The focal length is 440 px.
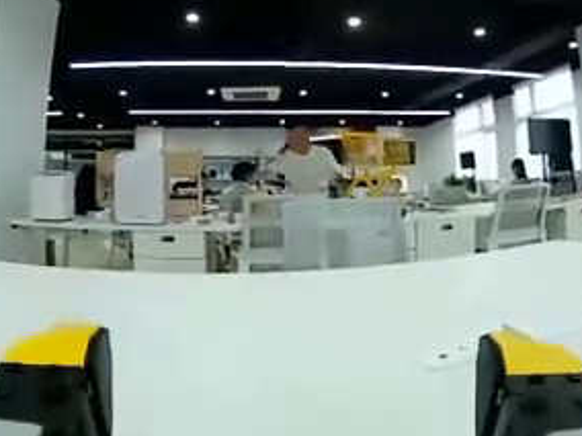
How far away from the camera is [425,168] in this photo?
588.9 centimetres

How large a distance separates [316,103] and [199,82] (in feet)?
4.88

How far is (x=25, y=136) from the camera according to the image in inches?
103.04

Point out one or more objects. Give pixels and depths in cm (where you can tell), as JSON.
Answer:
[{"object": "bare table", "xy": [273, 310], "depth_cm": 70.4}, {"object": "person", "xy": [306, 162]}]

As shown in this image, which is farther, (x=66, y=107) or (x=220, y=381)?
(x=66, y=107)

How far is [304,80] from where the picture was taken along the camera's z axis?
5037 mm

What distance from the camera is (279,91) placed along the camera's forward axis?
5131 millimetres

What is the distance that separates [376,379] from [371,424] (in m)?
0.09

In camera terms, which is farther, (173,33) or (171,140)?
(171,140)

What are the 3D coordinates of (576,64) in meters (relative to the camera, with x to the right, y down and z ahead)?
(4.032, -1.915, 4.795)

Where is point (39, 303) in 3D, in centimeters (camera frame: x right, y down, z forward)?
(-42.7, 17.0, 65.1)

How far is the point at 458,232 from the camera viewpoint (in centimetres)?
244.2

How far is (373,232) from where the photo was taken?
1.55 meters

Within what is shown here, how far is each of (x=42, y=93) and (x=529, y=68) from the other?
230.75 inches

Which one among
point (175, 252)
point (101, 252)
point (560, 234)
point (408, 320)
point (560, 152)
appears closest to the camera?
point (408, 320)

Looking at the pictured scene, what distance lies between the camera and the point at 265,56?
4.87m

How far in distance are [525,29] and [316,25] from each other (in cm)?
247.4

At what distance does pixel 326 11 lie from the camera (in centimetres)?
396.9
